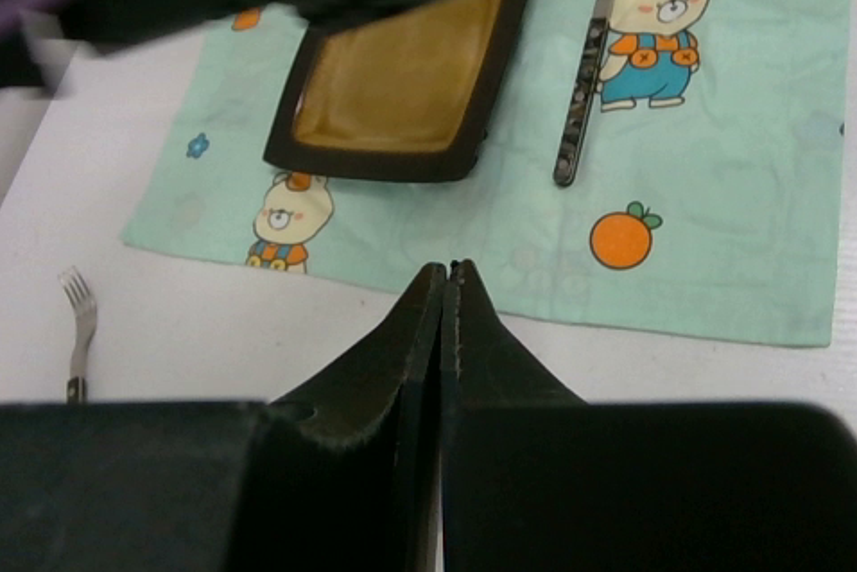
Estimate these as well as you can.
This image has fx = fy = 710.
The plate at pixel <400, 81> vs. the placemat at pixel <741, 108> — which is nearer the gripper?
The placemat

Relative to the hand, does the spoon at pixel <588, 54> fall on the left or right?
Right

how far do I still have to push forward to be even with the spoon at pixel <588, 54>
Around 0.274 m

